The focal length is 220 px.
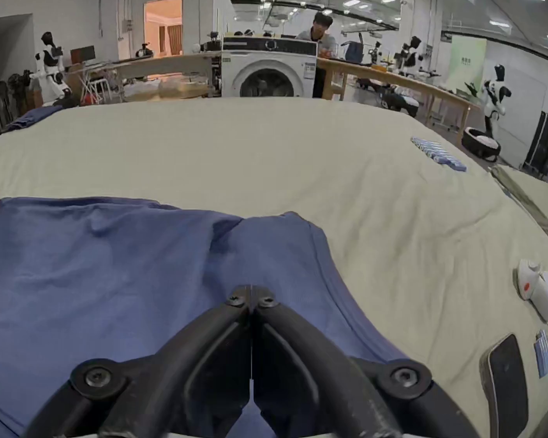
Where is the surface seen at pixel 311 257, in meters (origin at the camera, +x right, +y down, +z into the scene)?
(0.041, 0.042, 0.237)

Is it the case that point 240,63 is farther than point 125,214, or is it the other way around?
point 240,63

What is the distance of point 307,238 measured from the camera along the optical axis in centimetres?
25.2

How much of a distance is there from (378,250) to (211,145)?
0.36m

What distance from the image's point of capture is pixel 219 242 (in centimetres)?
22.8

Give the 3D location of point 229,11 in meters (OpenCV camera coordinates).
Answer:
(-1.260, -6.548, 4.811)

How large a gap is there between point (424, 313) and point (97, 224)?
395 millimetres

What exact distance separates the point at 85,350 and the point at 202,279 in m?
0.14

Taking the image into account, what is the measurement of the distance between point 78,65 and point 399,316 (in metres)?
5.72

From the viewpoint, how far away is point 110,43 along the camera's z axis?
3169 millimetres

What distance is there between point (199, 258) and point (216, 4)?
22.446 feet

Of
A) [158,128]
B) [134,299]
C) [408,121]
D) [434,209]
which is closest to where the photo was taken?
[134,299]

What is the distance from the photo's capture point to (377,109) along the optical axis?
835mm

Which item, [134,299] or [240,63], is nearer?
[134,299]

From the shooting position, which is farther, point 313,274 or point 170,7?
point 170,7

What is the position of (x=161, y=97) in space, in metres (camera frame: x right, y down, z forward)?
(-0.828, -0.894, 1.322)

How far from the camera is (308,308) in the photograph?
7.80 inches

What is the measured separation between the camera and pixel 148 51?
235.6 cm

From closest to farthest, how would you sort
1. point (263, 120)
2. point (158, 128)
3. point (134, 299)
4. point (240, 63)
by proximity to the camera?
point (134, 299) → point (158, 128) → point (263, 120) → point (240, 63)

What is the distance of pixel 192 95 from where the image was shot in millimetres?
1347

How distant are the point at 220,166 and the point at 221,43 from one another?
1.14 meters

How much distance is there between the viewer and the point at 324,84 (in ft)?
4.18

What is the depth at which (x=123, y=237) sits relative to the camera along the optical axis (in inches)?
8.55
